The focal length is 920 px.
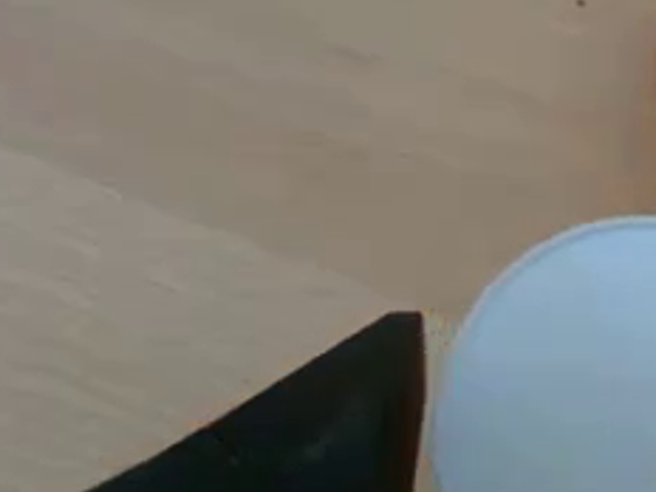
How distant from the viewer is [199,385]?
16.7cm

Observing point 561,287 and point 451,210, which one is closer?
point 561,287

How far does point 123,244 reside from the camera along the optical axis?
0.575ft

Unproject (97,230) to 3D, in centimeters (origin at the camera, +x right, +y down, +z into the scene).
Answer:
(-3.9, -0.3, 17.7)

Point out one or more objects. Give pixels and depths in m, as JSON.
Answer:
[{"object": "white-capped bottle", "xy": [651, 439], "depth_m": 0.087}]

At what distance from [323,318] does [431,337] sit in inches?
0.75

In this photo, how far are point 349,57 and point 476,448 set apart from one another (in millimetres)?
100

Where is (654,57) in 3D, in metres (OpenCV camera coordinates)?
(0.061, -0.035, 0.162)

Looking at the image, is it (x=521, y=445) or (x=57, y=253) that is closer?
(x=521, y=445)

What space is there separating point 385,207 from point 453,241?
0.014m

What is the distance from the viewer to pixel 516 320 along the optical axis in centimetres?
9.3

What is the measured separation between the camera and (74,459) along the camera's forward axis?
16.9 centimetres

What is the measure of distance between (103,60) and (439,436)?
118 millimetres

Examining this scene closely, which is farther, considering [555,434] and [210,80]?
[210,80]

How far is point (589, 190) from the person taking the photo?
6.29 inches

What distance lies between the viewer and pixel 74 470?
16.9cm

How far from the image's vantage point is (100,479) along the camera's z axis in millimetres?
168

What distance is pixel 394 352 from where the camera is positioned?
9.4 centimetres
